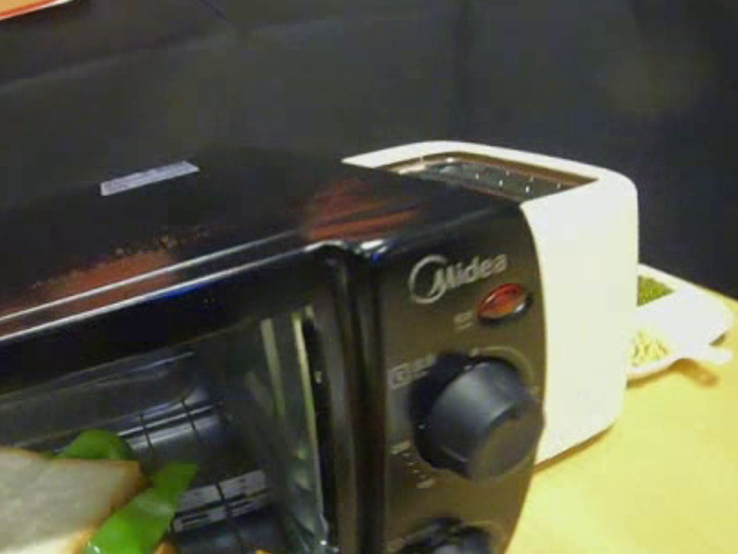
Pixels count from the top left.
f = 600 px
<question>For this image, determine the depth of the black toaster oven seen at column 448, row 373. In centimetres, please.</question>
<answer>Roughly 15.0 cm.</answer>
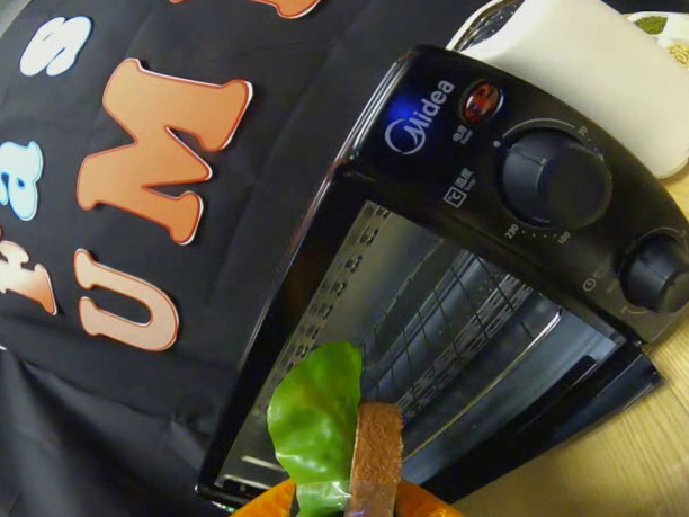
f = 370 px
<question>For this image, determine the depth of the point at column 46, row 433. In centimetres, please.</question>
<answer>Roughly 66.5 cm.</answer>
